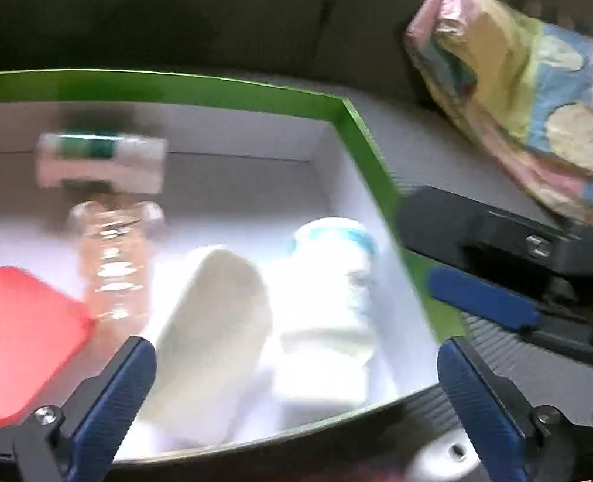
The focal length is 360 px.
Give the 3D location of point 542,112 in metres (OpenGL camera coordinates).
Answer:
(0.474, 0.247, -0.546)

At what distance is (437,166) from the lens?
41.6cm

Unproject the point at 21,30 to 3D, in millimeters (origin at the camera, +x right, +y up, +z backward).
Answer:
(-297, 225, -252)

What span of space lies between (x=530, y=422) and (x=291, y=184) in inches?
9.49

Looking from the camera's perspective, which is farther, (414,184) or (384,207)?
(414,184)

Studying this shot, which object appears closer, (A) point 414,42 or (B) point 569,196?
(A) point 414,42

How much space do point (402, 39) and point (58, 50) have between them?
0.452 meters

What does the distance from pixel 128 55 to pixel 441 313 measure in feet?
1.304

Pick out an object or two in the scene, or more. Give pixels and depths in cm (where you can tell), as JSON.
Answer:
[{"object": "white pill bottle", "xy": [331, 306], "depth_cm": 17.0}, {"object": "small green-banded bottle", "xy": [103, 159], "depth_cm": 19.2}, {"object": "white oval case", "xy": [214, 335]}, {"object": "clear figurine", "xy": [115, 259]}, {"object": "white roll", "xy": [436, 470], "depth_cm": 13.4}, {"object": "colourful cushion", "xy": [536, 95], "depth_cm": 55.4}]

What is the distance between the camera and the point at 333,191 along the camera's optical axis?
0.277 m

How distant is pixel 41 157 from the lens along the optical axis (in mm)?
174

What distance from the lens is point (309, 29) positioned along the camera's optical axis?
1.366 ft

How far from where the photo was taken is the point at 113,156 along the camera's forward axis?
7.65 inches

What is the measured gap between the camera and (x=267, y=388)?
0.579 feet

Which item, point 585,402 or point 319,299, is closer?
point 319,299

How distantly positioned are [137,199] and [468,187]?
1.264 feet

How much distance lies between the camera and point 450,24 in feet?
1.389

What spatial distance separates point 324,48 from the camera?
0.440 metres
